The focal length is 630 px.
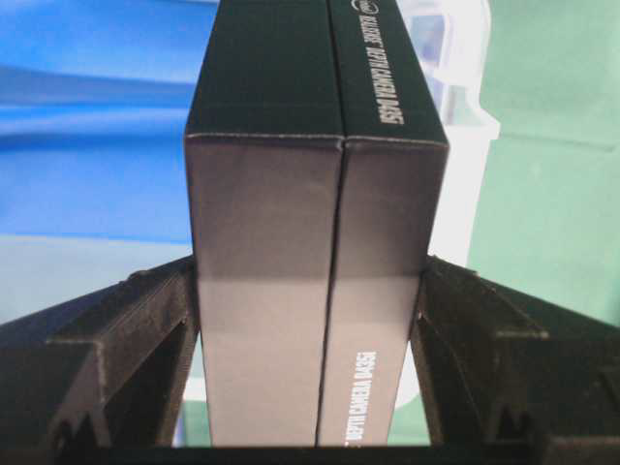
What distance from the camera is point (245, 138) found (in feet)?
0.345

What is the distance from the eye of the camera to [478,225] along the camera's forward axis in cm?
43.8

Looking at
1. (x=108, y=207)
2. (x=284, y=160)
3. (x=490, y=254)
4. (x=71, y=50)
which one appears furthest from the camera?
(x=490, y=254)

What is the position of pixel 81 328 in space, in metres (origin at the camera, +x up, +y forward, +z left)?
(-0.014, 0.101, 0.036)

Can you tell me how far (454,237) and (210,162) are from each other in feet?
0.583

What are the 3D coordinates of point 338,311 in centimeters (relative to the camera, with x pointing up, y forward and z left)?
(-1.5, 13.5, -0.7)

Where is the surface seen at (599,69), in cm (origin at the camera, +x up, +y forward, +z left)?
(10.9, 40.1, -18.7)

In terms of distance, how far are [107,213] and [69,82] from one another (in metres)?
0.081

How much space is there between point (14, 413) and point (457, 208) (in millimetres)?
211

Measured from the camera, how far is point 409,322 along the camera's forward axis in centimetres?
13.9

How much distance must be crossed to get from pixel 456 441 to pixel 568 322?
34mm

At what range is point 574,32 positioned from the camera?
1.288 ft

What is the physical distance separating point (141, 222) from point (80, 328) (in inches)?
12.05

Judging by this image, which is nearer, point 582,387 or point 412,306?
point 582,387

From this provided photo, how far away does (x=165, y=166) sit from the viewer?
15.20 inches

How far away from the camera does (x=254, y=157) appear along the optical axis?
10.7 centimetres

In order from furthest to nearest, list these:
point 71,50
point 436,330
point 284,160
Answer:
point 71,50
point 436,330
point 284,160

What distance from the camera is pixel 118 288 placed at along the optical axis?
0.127 meters

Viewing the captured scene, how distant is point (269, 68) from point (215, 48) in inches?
0.56

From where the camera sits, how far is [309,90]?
4.63 inches

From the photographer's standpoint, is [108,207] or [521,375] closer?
[521,375]

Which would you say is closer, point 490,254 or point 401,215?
point 401,215

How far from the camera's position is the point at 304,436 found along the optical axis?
0.519ft
